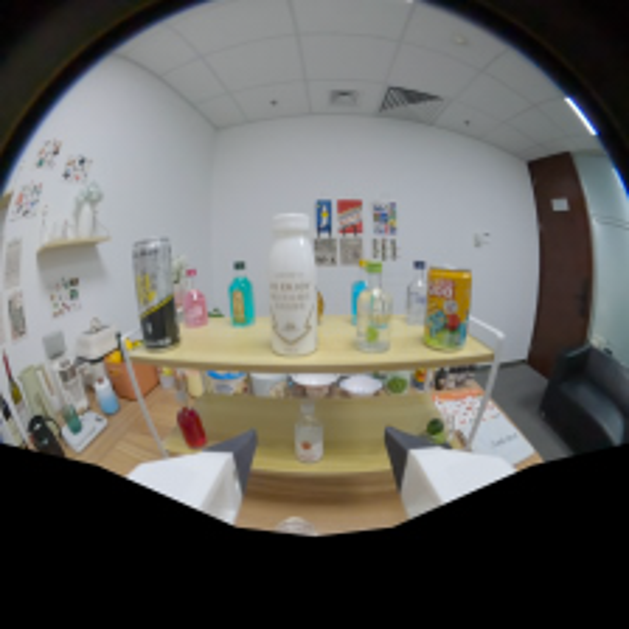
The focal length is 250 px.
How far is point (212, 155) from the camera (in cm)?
180.1
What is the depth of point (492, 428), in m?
0.469
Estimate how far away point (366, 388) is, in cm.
71.6
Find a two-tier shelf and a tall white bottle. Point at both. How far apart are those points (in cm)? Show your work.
Two-tier shelf: pixel (338, 355), depth: about 26.2 cm
Tall white bottle: pixel (293, 285), depth: about 24.1 cm
Difference across the image: about 8.7 cm
Depth difference = 26.2 - 24.1 = 2.1 cm
Distance = sqrt(difference across the image^2 + depth difference^2) = sqrt(8.7^2 + 2.1^2) = 8.9 cm
